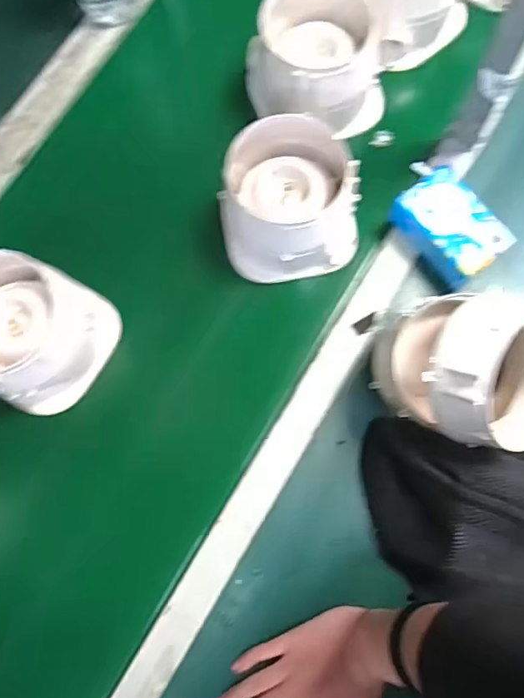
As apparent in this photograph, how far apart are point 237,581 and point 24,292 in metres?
0.35

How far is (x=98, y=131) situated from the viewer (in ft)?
2.03

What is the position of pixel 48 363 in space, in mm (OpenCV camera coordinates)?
(-192, 15, 473)

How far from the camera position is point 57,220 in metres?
0.56

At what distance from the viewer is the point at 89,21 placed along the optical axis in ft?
2.08

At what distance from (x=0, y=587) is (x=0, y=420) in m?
0.17

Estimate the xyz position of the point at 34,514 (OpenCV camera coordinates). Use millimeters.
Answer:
(-231, 171, 523)

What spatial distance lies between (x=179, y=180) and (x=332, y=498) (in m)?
0.39

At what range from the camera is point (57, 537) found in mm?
522

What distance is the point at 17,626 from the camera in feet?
1.62

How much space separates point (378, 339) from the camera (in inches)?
20.12

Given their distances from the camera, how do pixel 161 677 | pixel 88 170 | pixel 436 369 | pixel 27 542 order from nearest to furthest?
1. pixel 436 369
2. pixel 161 677
3. pixel 27 542
4. pixel 88 170

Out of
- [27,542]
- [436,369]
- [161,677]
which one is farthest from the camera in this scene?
[27,542]

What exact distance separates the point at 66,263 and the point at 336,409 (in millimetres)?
316

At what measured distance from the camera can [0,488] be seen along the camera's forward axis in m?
0.53

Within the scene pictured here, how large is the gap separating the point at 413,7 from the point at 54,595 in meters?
0.72

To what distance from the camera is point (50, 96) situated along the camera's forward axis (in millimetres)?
626

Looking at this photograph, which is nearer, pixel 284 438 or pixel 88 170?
pixel 284 438

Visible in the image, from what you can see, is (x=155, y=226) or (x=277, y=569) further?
(x=155, y=226)

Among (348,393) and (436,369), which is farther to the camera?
(348,393)

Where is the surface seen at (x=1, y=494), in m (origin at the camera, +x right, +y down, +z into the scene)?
(-0.264, 0.150, 0.526)

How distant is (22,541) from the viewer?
515 millimetres

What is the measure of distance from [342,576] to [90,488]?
275 mm
